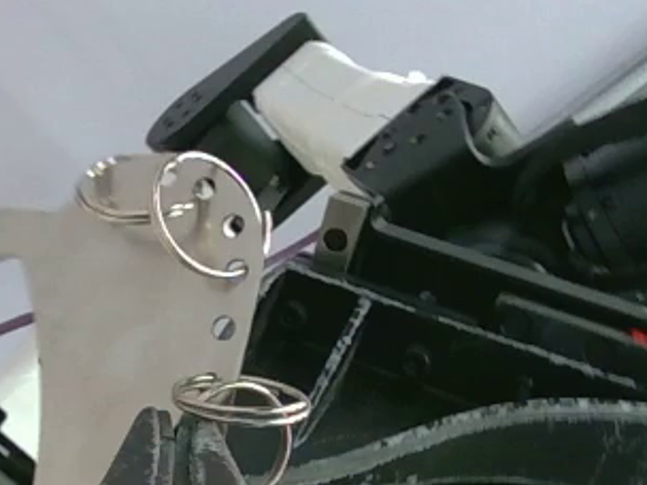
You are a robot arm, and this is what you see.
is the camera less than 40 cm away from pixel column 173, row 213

Yep

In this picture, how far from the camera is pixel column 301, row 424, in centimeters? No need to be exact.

I'd say 18 cm.

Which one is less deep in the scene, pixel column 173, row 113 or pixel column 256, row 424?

Pixel column 256, row 424, I think.

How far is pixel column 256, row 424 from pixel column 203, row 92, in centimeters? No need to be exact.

Approximately 41 cm.

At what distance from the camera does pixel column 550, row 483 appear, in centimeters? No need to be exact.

20 cm.

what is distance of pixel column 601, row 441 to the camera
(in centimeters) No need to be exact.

Depth: 20 cm.

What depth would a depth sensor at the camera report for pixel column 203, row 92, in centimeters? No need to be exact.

It's 57 cm away.

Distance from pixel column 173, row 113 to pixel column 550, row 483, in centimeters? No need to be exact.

I get 42 cm.

